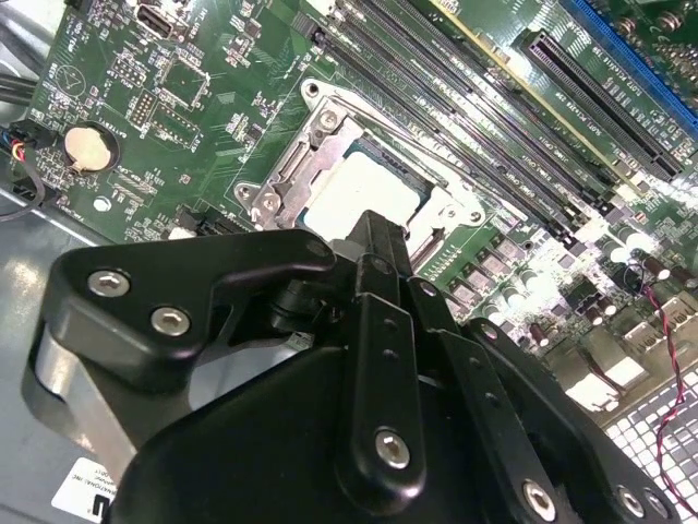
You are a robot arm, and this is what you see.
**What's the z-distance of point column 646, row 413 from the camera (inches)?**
8.2in

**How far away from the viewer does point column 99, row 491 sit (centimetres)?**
13.6cm

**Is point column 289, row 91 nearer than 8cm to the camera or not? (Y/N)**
N

